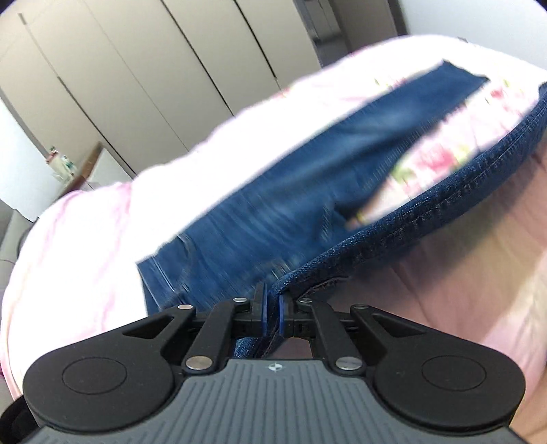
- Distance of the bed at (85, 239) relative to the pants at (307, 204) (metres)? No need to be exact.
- approx. 0.61 m
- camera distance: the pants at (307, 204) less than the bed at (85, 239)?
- yes
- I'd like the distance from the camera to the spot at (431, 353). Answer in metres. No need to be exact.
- approx. 0.06 m
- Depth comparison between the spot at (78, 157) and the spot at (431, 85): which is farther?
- the spot at (78, 157)
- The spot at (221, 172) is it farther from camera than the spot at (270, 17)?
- no
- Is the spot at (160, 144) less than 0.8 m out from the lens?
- no
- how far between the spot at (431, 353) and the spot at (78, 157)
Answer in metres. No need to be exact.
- approx. 2.12 m
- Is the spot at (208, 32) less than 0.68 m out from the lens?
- no
